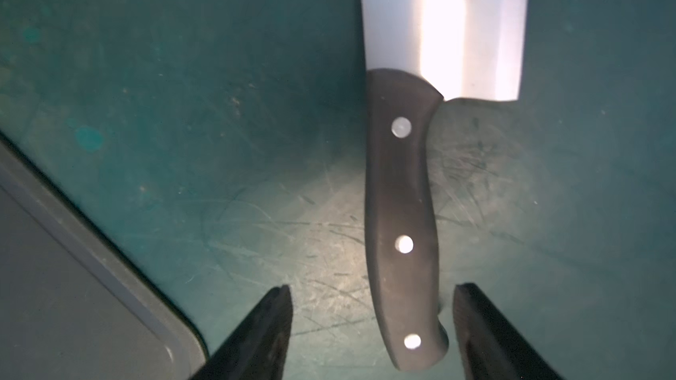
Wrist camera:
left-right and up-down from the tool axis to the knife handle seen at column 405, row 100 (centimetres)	right 1.4 and up 6.0
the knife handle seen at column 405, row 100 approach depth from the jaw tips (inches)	1.6
